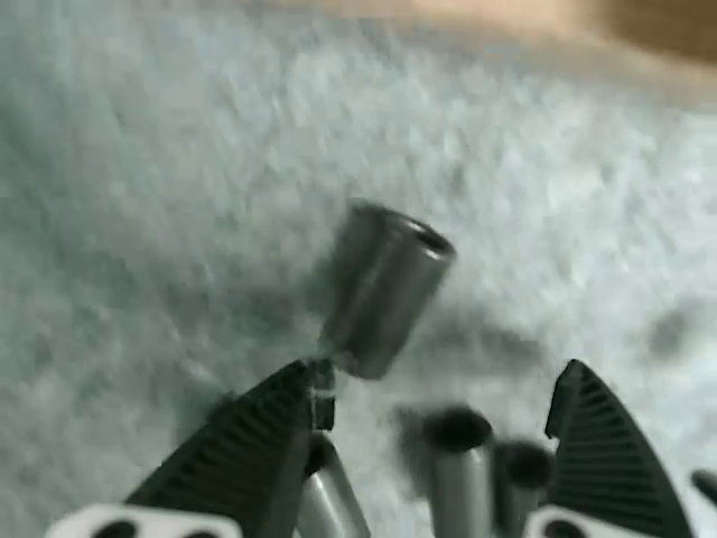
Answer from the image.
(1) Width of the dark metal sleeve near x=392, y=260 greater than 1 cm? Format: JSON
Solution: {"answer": true}
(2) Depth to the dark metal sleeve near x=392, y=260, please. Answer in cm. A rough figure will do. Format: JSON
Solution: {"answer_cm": 11}
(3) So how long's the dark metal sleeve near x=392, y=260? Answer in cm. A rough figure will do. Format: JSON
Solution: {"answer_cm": 4}
